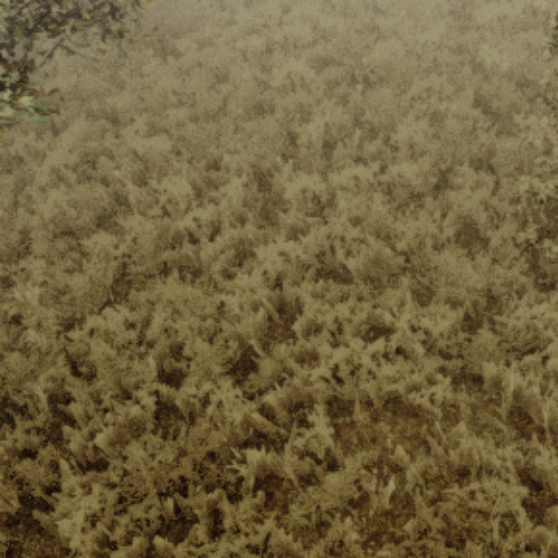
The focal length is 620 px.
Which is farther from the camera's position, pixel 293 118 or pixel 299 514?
pixel 293 118

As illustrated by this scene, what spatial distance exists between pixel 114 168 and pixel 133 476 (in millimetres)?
4275

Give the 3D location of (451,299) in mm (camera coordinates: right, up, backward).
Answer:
(1587, -133, -5910)

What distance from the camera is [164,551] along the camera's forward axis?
504 centimetres

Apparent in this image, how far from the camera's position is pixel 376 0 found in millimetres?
9589

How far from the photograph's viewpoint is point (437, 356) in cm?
529

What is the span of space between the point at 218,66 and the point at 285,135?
88.1 inches

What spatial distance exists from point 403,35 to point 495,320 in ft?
16.2

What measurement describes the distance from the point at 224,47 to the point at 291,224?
12.9 feet

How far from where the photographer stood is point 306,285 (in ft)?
19.7

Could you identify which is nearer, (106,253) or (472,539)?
(472,539)

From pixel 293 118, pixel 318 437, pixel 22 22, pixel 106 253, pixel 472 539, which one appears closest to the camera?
pixel 472 539

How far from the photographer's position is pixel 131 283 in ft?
22.7

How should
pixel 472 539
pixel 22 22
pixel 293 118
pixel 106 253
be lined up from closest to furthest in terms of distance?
pixel 472 539
pixel 22 22
pixel 106 253
pixel 293 118

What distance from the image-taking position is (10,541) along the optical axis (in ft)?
17.7

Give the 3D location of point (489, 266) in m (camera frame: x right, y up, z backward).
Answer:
(2.03, 0.17, -6.13)

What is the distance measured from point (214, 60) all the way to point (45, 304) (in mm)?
4399

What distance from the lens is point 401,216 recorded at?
20.5 feet

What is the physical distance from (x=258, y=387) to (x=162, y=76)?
5.31m

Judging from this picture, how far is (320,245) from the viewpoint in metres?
6.77

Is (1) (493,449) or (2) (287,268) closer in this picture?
(1) (493,449)

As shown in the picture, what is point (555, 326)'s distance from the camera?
519cm

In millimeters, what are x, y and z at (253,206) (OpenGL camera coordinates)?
(-314, 892, -7253)
